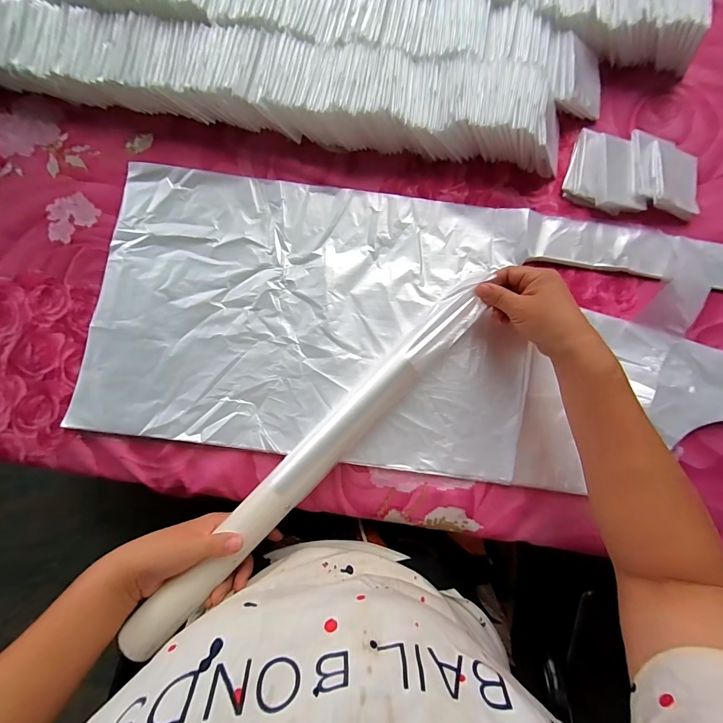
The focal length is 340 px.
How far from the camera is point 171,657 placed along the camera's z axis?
0.658 ft

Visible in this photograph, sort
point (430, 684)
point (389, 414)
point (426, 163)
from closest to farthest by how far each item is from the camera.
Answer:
point (430, 684), point (389, 414), point (426, 163)

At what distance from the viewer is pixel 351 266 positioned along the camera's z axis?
0.384 meters

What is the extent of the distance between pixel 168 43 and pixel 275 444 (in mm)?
458

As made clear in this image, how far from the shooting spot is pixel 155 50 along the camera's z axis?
37.2 centimetres

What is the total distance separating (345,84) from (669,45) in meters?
0.388

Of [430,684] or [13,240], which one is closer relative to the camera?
[430,684]

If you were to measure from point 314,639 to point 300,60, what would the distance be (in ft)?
1.759

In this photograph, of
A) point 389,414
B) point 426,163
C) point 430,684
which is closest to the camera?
point 430,684

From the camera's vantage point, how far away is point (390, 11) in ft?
1.230

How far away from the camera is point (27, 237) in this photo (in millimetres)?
385

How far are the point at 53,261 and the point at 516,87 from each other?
55.3 centimetres

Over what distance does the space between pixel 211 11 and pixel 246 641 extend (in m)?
0.591

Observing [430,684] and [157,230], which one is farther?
[157,230]

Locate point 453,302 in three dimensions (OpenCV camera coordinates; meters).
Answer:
(0.097, -0.062, 0.353)

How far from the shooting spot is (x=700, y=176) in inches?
15.78

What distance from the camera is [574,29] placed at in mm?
391

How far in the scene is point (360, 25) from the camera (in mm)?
373

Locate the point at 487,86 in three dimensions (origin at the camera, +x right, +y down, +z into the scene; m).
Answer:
(0.138, -0.300, 0.366)

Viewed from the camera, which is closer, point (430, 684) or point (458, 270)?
point (430, 684)

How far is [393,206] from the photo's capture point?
39.3 cm

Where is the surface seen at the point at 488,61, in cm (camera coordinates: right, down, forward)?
(14.1, -33.2, 37.2)

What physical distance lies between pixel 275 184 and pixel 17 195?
30.0 centimetres
